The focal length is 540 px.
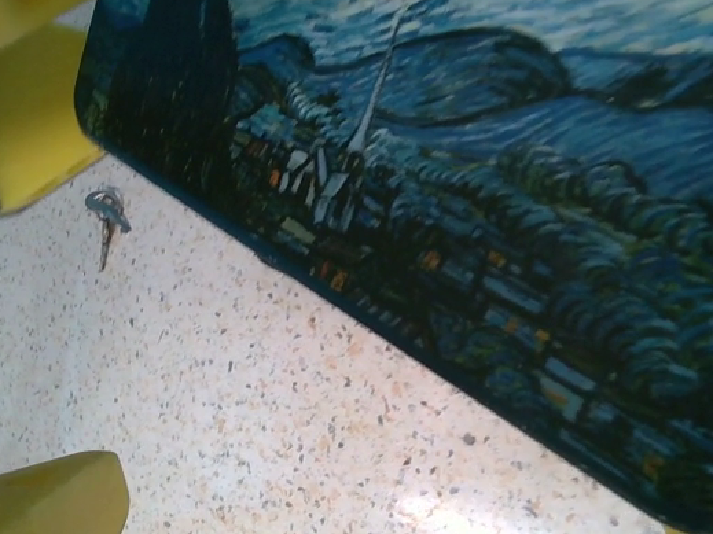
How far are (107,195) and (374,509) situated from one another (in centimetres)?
20.5

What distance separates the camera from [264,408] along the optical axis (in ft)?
0.666

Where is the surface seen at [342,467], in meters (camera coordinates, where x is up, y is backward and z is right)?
(-0.067, -0.179, -0.005)

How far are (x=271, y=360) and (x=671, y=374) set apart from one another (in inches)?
6.26

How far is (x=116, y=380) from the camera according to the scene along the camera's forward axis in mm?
266

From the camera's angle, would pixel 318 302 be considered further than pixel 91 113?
Yes

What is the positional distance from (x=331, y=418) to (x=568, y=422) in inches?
4.95

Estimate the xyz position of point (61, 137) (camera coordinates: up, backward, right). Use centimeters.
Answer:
(3.8, -16.1, -8.6)

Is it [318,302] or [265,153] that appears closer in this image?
[265,153]

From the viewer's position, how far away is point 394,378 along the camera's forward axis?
0.168 metres

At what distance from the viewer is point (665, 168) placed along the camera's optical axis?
61 mm

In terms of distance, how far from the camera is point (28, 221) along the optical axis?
33.4 centimetres

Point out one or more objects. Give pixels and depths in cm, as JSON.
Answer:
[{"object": "key", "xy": [106, 212], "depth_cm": 27.7}]

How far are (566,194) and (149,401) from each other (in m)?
0.229

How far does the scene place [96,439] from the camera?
27.3 cm

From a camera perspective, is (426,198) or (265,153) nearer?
(426,198)

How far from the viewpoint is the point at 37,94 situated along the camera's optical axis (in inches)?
6.17

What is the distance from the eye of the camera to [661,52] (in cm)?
6.1
